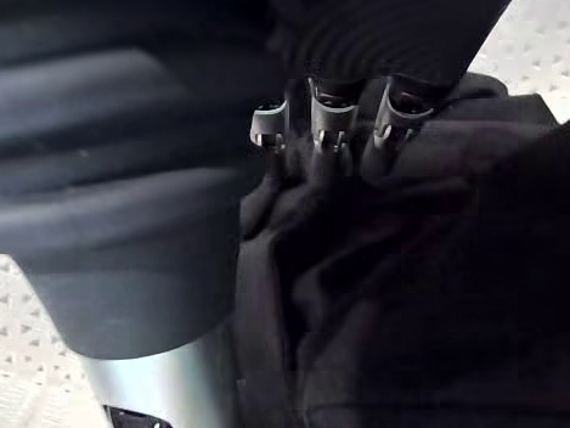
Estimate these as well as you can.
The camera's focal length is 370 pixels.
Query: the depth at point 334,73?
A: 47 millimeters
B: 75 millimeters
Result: B
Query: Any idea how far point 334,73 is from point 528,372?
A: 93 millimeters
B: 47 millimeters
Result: A
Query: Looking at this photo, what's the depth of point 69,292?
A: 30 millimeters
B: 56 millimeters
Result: B
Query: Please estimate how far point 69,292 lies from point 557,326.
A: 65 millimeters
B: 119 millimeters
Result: B
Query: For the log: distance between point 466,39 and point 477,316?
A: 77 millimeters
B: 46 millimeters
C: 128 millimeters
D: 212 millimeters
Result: A
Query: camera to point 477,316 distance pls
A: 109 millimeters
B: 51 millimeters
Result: A
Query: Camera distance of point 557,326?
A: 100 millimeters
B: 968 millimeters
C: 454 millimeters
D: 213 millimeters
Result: A
